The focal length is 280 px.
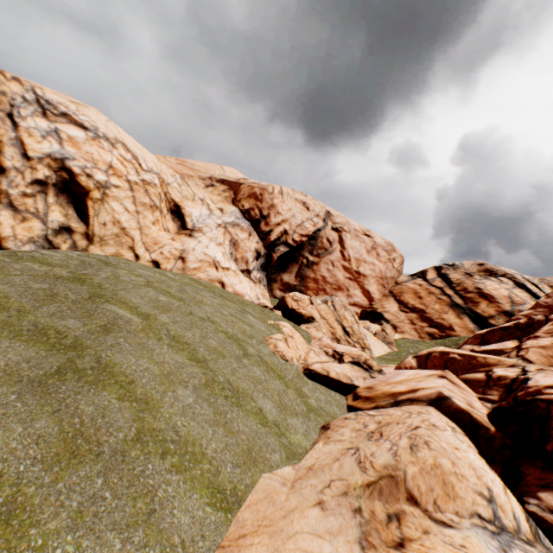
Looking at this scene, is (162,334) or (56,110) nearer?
(162,334)

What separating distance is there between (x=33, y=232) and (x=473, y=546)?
21.6 meters

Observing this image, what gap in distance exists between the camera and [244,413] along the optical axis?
9188mm

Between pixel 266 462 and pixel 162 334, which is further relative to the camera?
pixel 162 334

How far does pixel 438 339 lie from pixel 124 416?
3326 cm

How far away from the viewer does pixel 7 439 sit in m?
5.82

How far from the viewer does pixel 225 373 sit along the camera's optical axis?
10633 millimetres

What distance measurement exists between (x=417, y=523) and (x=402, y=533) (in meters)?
0.44

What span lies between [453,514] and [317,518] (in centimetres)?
292

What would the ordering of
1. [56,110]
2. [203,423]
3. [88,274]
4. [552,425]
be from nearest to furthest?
1. [203,423]
2. [552,425]
3. [88,274]
4. [56,110]

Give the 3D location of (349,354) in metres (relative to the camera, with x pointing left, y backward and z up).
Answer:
(-4.44, -16.81, -4.75)

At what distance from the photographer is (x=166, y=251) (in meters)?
23.5

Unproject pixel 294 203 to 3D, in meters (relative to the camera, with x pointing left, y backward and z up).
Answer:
(-2.33, -36.31, 9.59)

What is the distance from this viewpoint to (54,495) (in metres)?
5.21

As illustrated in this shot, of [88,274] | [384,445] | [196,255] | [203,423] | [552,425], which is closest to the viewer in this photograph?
[384,445]

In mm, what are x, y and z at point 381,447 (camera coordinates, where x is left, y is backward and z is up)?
(-2817, -7418, -4578)

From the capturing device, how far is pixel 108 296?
12195mm

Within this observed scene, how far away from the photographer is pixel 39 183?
16.1 meters

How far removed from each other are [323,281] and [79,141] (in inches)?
1123

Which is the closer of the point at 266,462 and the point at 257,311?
the point at 266,462

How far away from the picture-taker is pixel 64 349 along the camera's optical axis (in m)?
8.64

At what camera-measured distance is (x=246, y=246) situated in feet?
104

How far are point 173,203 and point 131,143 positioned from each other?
5637mm
